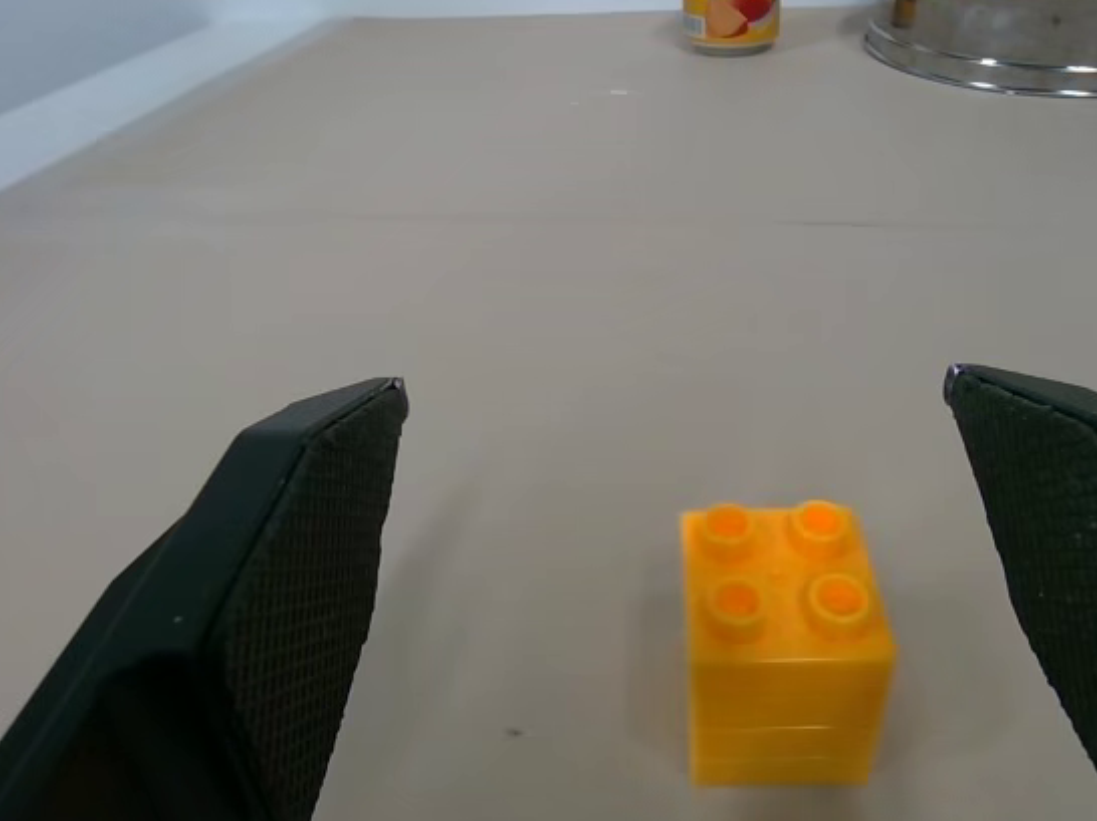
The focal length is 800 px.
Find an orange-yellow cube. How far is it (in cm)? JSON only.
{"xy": [792, 651], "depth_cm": 12.2}
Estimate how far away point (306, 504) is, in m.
0.070
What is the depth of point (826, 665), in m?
0.121
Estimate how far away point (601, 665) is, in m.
0.155
